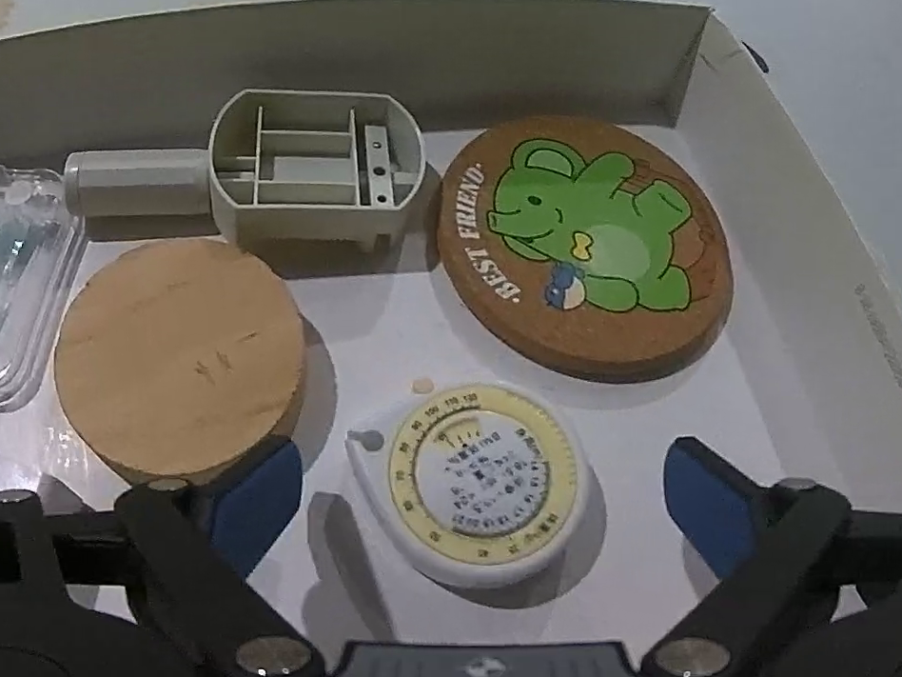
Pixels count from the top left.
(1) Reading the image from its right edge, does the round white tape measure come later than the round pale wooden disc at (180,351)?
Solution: no
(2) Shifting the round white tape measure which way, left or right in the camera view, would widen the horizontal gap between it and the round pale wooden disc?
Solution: right
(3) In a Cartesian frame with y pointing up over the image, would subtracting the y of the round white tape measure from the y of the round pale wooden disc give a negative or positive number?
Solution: positive
